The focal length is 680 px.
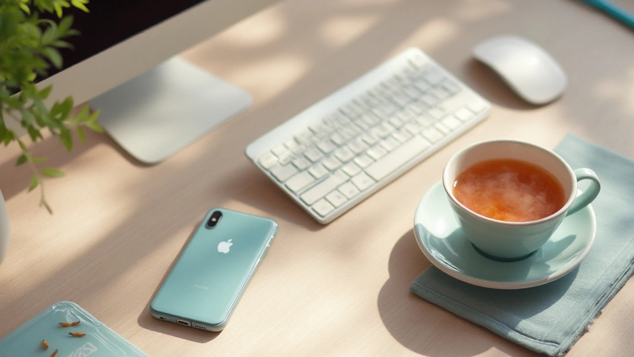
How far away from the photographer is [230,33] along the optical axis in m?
1.11

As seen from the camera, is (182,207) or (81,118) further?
(182,207)

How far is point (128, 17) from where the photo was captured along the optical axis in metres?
0.82

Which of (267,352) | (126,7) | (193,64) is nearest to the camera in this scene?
(267,352)

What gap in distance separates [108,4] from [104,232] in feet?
0.88

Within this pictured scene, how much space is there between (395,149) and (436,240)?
16cm

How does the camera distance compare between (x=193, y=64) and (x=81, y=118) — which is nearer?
(x=81, y=118)

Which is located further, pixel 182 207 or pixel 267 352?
pixel 182 207

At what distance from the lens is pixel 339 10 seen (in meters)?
1.13

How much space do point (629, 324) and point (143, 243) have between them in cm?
54

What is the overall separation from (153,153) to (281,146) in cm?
18

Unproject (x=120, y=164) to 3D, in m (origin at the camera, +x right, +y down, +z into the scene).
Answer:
(-0.26, -0.02, 0.90)

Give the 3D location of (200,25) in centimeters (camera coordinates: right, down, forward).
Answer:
(-15, -20, 88)

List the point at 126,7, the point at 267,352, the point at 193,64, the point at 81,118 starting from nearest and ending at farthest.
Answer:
1. the point at 81,118
2. the point at 267,352
3. the point at 126,7
4. the point at 193,64

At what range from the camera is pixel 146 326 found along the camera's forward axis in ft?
2.33

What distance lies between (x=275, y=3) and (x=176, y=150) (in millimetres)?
294

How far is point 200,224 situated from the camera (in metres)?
0.81

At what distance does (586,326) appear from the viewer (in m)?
0.66

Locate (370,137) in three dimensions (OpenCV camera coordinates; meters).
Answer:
(0.07, -0.05, 0.87)

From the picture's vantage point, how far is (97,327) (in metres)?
0.70

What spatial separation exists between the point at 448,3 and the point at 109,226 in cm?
65

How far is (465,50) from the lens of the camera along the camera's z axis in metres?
1.03

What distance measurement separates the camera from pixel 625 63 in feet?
3.19
